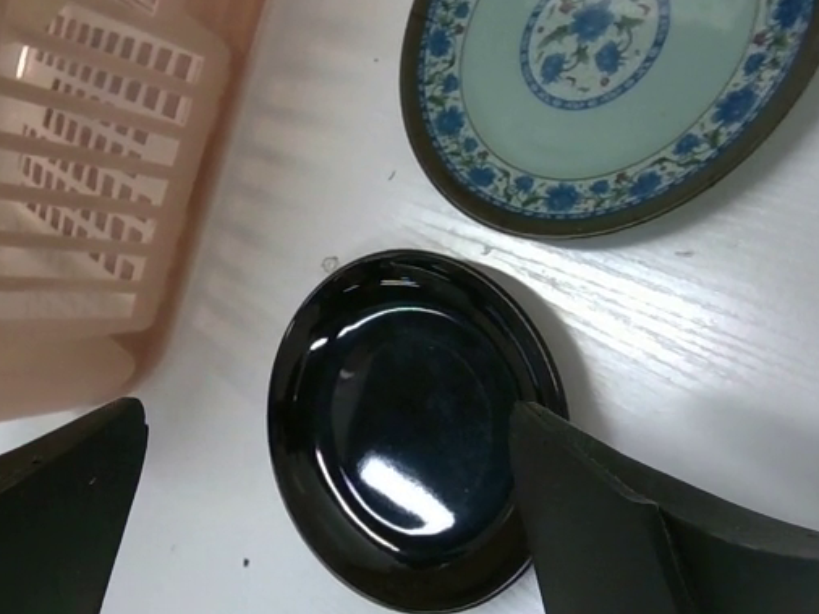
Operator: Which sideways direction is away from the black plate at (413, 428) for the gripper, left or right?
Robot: left
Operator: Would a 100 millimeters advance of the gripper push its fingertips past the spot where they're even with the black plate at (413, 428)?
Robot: yes
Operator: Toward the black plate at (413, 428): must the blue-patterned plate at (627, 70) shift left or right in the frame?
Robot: left
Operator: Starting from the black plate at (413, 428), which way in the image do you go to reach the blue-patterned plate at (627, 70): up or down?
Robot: up
